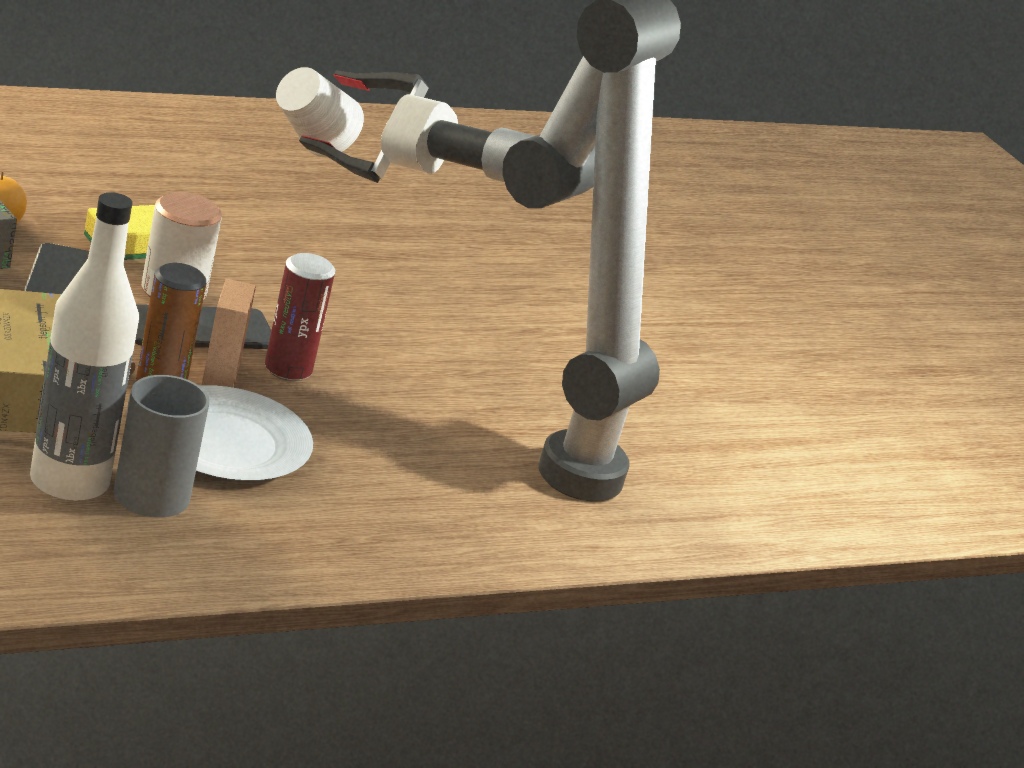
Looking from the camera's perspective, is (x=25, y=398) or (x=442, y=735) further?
(x=442, y=735)

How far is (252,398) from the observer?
216.4 centimetres

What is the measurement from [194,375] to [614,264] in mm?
471

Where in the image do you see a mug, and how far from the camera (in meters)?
(161,445), 1.924 meters

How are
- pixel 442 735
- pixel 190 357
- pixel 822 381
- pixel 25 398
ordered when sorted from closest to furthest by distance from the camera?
pixel 25 398 < pixel 190 357 < pixel 822 381 < pixel 442 735

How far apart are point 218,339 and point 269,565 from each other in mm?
314

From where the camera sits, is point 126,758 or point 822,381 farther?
point 126,758

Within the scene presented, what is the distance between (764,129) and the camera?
3230mm

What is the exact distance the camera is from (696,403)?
2417mm

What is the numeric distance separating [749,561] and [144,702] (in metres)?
1.134

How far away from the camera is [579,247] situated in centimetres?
270.2

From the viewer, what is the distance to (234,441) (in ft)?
6.900

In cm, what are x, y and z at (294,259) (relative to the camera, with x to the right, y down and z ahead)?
(-23.0, -13.2, 219.0)

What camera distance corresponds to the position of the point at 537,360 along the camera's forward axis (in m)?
2.412

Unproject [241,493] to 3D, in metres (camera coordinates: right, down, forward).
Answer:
(-0.266, 0.108, 2.034)

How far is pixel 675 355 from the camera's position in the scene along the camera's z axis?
8.225 ft

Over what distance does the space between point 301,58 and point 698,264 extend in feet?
8.443

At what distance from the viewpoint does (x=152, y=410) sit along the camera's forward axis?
191.1cm

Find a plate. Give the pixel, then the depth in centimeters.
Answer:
(251, 436), 211.9 centimeters
